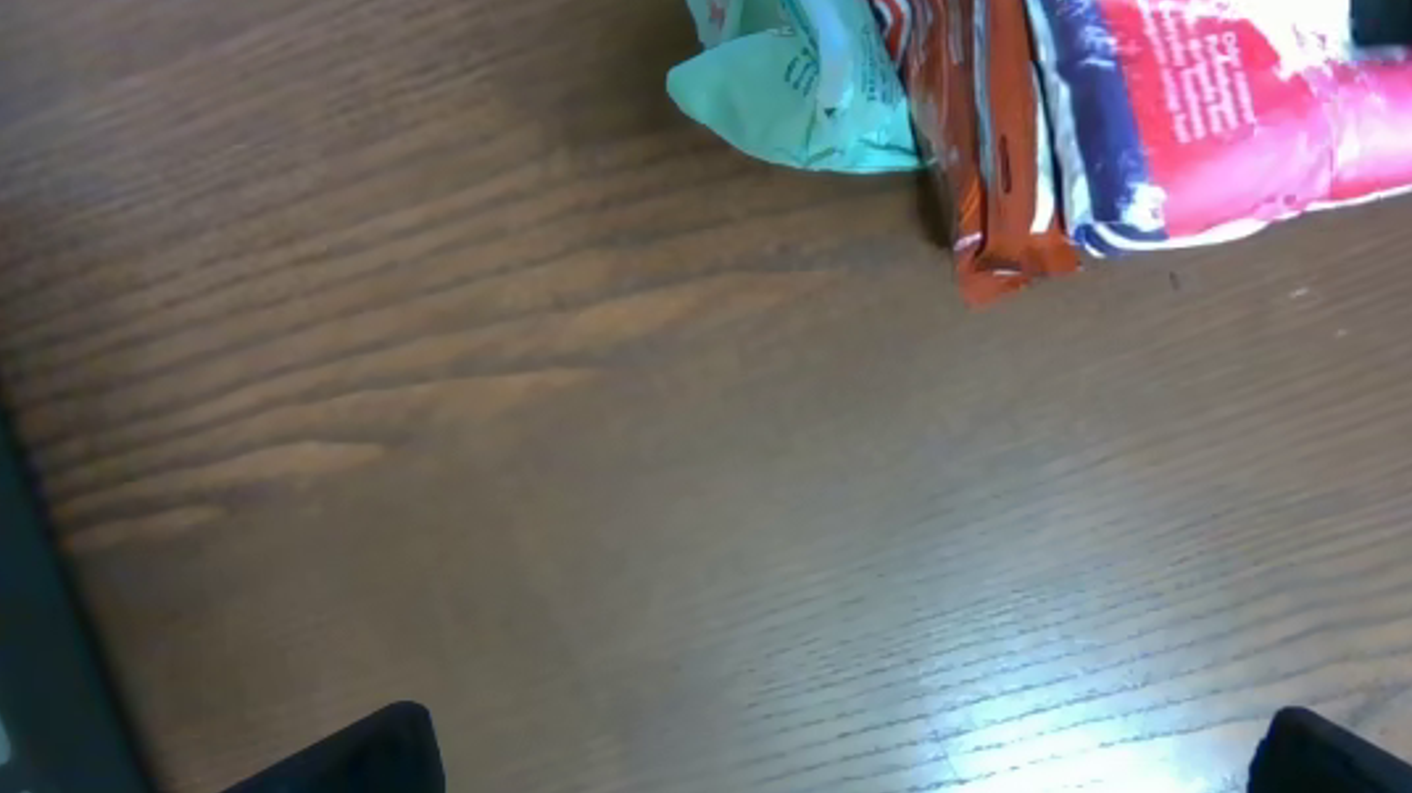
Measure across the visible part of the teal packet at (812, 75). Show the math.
Real size ≈ 6.4 cm
Edge pixels: (670, 75), (896, 75)
Apparent size = 896 - 670 = 226 px
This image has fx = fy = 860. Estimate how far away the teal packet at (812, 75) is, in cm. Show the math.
Distance = focal length · real size / apparent size = 860 · 6.4 / 226 = 24.4 cm
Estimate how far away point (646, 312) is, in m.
0.271
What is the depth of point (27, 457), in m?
0.284
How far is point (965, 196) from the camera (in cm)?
23.2
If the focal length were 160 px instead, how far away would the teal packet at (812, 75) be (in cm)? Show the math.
Distance = focal length · real size / apparent size = 160 · 6.4 / 226 = 4.5 cm
